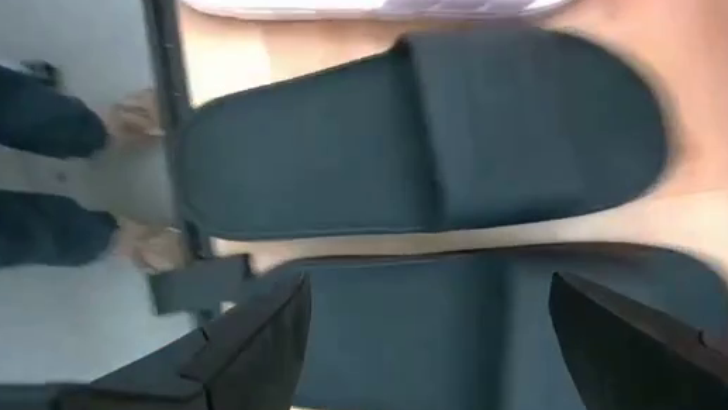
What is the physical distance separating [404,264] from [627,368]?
149 millimetres

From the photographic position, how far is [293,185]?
0.724 ft

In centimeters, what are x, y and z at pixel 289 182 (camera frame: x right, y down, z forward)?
(-3.6, -1.1, 22.1)

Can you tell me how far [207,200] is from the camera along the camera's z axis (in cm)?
22.5

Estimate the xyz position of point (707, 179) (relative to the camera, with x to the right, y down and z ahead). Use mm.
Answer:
(179, -13, 228)

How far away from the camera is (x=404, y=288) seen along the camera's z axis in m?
0.22

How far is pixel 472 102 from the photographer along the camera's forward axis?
204mm

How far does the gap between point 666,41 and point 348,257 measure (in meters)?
0.20

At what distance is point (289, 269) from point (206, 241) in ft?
0.15

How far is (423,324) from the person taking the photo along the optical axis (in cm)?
21.7

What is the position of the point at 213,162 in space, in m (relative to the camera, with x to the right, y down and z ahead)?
(-0.073, -0.021, 0.225)

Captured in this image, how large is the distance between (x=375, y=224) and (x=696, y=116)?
0.18 metres

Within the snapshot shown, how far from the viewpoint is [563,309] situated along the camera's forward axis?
96mm

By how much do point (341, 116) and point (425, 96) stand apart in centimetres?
4.1

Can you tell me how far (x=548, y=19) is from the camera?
23.2cm

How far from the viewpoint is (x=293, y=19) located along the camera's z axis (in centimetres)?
23.4

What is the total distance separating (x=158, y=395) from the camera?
0.05m

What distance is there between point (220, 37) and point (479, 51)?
0.13 metres
